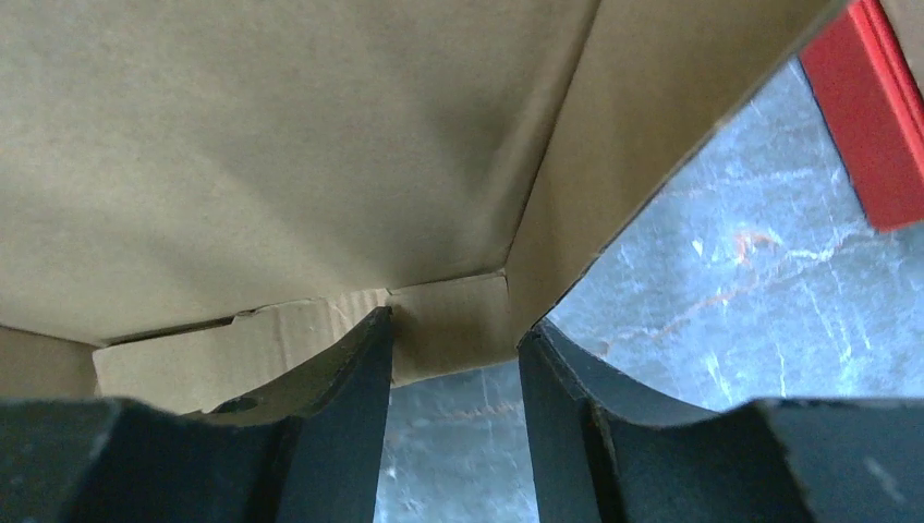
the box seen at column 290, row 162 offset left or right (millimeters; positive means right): -27
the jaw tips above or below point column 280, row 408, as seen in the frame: above
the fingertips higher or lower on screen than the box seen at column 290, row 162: lower
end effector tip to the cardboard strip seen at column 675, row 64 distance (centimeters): 10.8
